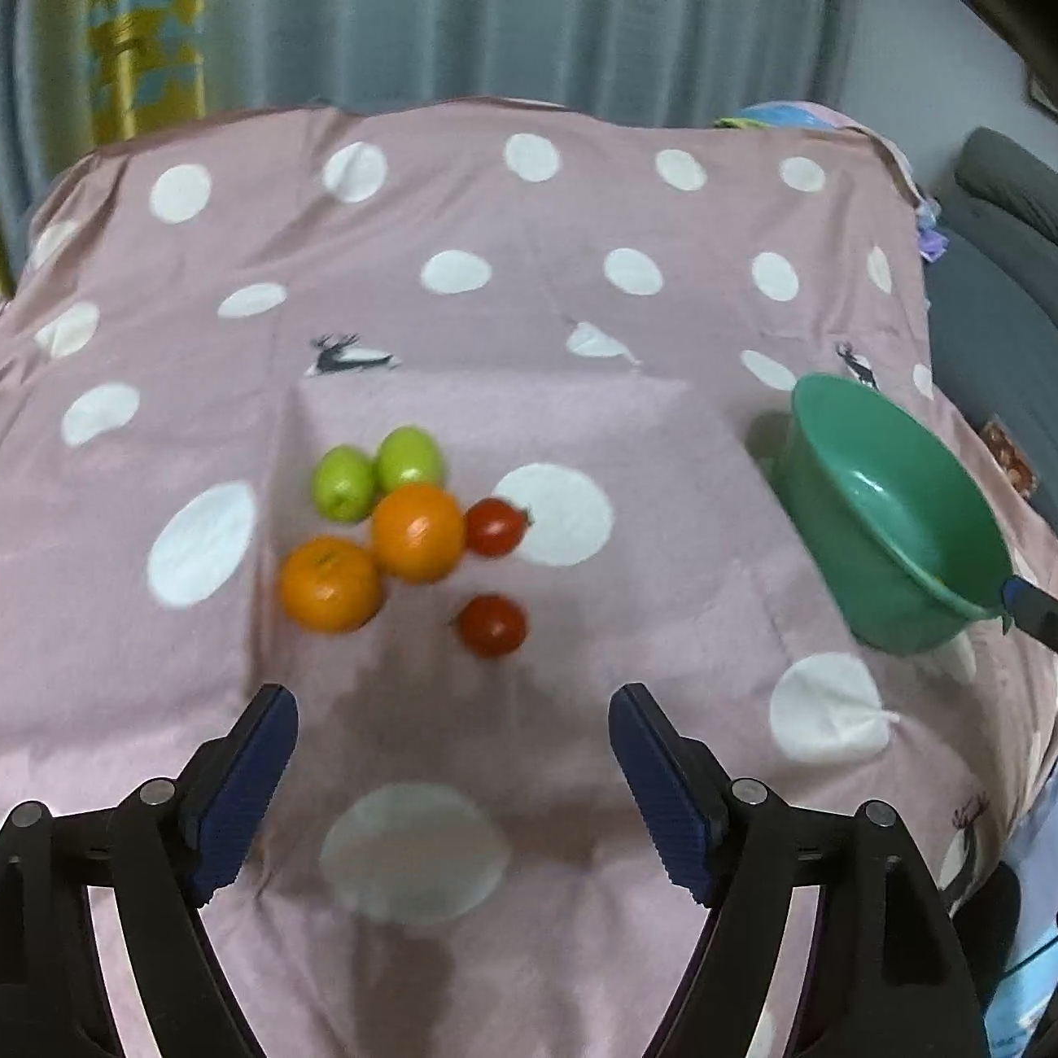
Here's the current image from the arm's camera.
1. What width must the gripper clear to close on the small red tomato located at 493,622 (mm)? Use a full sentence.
The estimated width of the small red tomato located at 493,622 is 29 mm.
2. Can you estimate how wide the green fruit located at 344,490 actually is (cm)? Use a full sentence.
The width across the green fruit located at 344,490 works out to 3.2 cm.
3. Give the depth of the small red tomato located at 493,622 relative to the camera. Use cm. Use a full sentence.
Measured from the camera, the small red tomato located at 493,622 is 20.6 cm away.
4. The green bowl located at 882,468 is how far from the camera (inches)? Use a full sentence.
The depth of the green bowl located at 882,468 is 11.4 in.
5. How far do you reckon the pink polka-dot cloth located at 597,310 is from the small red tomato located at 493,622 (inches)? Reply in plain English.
Straight-line distance, the pink polka-dot cloth located at 597,310 to the small red tomato located at 493,622: 14.3 in.
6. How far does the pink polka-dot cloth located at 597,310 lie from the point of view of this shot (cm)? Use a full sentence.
The camera sees the pink polka-dot cloth located at 597,310 at a depth of 42.7 cm.
